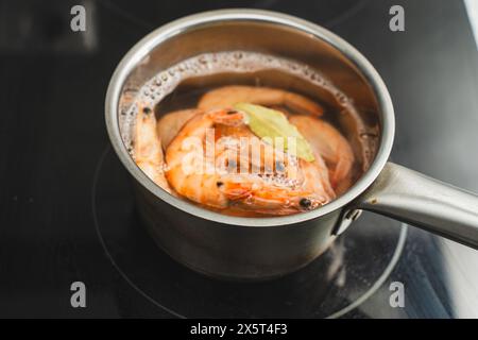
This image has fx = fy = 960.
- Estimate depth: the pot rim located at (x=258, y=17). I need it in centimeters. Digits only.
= 57
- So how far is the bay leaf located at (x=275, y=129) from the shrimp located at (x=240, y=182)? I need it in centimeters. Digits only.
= 4
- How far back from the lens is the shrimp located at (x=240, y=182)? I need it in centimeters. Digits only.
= 53
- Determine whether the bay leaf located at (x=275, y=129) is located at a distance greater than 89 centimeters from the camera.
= no
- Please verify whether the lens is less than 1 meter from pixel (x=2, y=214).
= yes
